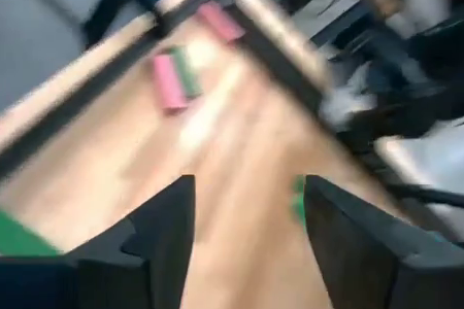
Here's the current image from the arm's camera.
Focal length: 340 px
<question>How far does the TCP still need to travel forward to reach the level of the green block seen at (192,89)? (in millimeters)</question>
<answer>324 millimetres</answer>
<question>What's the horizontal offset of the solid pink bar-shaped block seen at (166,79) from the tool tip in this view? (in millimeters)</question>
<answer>left: 80 millimetres</answer>
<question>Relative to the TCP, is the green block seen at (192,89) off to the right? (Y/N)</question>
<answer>N</answer>
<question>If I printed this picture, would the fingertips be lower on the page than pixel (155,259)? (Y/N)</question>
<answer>N</answer>
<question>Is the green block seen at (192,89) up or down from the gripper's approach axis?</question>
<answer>down</answer>
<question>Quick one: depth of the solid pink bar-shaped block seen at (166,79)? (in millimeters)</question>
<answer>408 millimetres</answer>
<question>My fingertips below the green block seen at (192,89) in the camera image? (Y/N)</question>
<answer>Y</answer>
